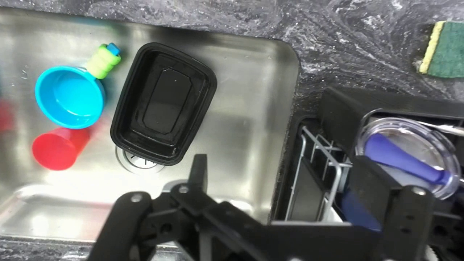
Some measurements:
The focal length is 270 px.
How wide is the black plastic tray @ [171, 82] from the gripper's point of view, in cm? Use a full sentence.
Edge to edge, the black plastic tray @ [171, 82] spans 15.8 cm.
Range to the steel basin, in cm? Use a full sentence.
The range from the camera to the steel basin is 60.9 cm.
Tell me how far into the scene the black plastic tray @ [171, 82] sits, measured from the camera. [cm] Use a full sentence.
In this image, the depth of the black plastic tray @ [171, 82] is roughly 53.6 cm.
